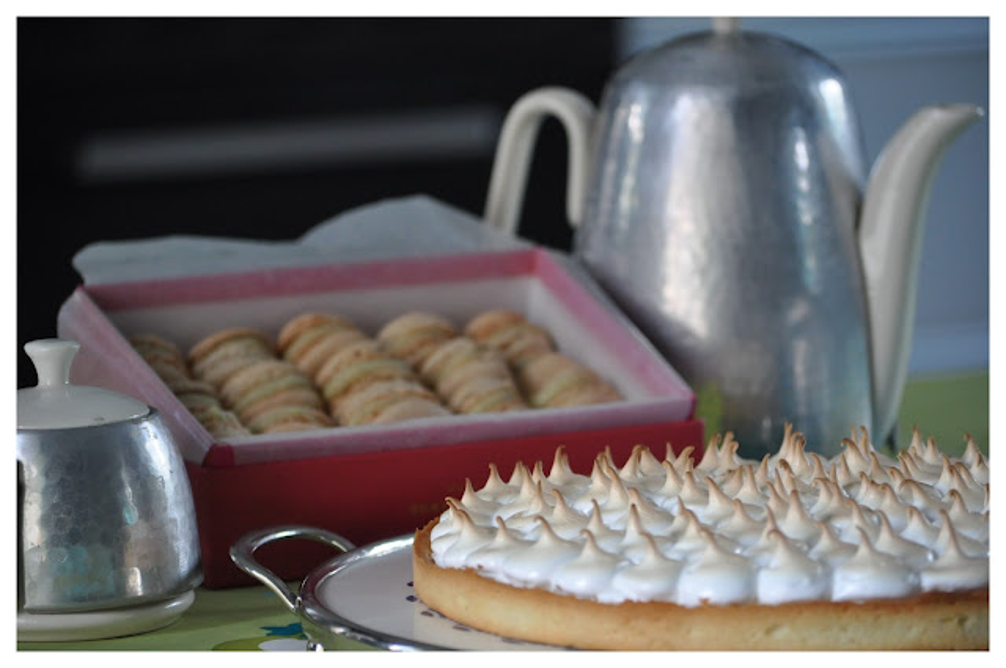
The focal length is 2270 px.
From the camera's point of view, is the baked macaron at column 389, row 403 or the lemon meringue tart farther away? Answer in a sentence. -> That's the baked macaron.
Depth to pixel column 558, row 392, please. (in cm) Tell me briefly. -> Maybe 97.2 cm.
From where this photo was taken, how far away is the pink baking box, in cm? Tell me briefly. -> Somewhere near 87.3 cm.
